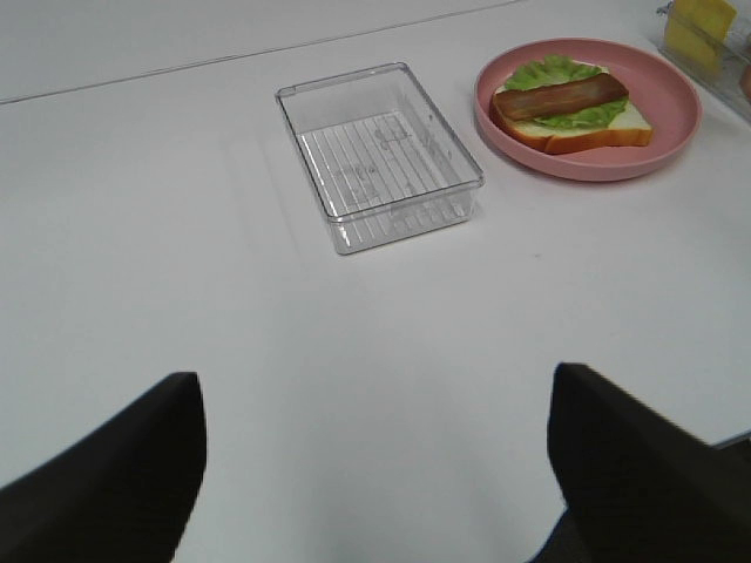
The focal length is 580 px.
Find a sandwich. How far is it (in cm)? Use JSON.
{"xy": [561, 106], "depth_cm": 54.9}
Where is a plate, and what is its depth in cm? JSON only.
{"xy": [663, 94], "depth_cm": 58.2}
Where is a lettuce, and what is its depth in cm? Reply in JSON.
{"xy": [556, 69], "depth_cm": 59.6}
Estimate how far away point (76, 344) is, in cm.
42.7
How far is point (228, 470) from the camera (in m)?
0.361
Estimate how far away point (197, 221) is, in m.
0.508
